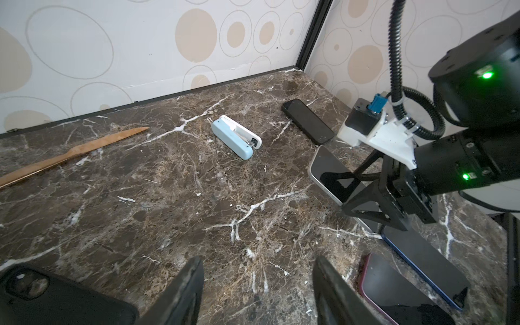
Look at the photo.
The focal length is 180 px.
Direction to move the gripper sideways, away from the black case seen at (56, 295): right.
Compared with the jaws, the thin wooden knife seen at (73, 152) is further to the left in the image.
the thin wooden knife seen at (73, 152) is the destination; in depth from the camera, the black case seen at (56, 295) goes farther
